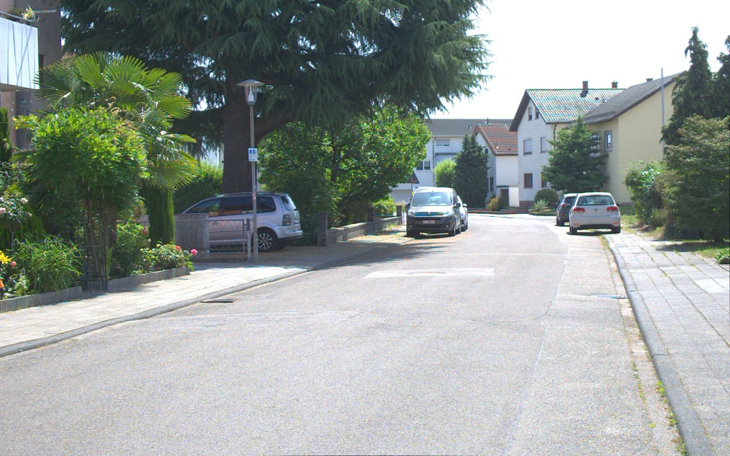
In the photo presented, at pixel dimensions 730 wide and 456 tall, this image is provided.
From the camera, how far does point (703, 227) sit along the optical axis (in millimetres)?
31661

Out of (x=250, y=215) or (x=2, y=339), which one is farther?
(x=250, y=215)

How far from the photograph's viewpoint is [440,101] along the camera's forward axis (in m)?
35.9

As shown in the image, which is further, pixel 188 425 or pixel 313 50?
pixel 313 50

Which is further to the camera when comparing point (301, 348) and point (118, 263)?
point (118, 263)

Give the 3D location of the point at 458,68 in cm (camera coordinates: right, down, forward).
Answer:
(253, -404, 3429)

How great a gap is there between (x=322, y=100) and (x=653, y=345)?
855 inches

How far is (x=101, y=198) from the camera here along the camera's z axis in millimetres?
21192

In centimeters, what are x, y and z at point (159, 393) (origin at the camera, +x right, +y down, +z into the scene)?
(-158, 131, 1015)

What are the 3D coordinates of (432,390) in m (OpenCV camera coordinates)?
(0.55, 1.29, 10.16)

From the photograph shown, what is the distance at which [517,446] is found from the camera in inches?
319

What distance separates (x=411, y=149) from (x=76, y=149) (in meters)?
31.7

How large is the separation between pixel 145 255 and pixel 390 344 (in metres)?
10.1

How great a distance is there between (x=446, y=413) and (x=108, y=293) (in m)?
12.7

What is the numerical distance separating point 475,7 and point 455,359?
86.3ft

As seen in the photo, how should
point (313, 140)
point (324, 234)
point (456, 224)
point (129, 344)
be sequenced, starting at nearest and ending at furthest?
point (129, 344) < point (324, 234) < point (456, 224) < point (313, 140)

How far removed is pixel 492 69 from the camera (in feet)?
131

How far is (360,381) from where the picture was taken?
10.6 metres

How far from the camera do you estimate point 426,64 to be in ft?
111

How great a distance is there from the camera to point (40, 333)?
1508cm

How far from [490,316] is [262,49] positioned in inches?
680

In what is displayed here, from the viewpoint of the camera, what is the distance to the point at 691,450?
308 inches

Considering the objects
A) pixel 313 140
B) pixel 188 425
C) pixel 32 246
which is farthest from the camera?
pixel 313 140
